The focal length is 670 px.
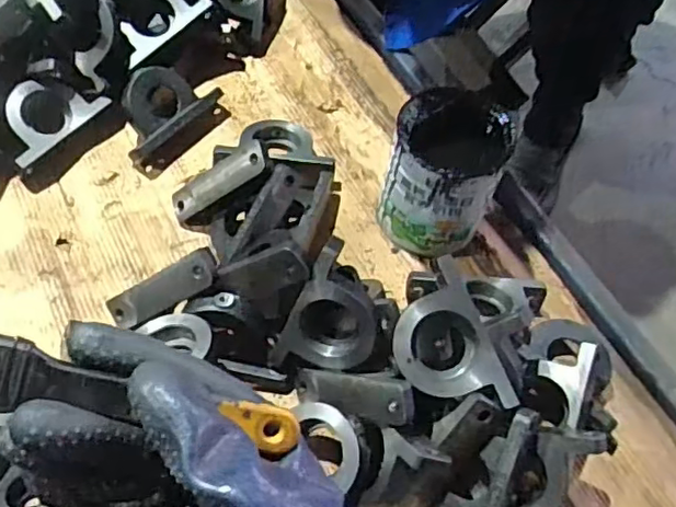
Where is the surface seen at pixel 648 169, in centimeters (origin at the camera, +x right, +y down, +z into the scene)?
(49.9, -13.6, 111.7)

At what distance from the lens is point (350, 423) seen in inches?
24.39

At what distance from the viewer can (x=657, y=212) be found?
1074 mm

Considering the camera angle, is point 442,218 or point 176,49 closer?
point 442,218

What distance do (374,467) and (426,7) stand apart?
695 millimetres

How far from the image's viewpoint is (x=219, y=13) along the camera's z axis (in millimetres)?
942

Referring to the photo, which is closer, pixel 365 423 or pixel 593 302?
pixel 365 423

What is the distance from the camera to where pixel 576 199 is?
1065mm

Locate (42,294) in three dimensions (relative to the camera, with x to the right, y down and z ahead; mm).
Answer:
(-343, 47, 747)

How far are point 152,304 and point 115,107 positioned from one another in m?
0.324

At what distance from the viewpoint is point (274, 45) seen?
3.307 feet

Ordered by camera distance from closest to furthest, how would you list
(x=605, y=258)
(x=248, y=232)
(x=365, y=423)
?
1. (x=365, y=423)
2. (x=248, y=232)
3. (x=605, y=258)

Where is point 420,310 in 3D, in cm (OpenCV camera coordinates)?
(7.7, 5.4, 63.8)

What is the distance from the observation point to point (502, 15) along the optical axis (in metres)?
1.272

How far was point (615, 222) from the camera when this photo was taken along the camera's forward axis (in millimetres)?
1056

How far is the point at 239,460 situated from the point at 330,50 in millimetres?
872

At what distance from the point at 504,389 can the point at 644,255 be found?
0.567 m

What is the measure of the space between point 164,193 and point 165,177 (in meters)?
0.026

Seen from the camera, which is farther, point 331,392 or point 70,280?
point 70,280

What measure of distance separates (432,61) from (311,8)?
10.49 inches

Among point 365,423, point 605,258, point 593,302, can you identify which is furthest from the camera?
point 605,258

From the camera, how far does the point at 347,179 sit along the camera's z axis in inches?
34.38

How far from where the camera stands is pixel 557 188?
1.083 meters
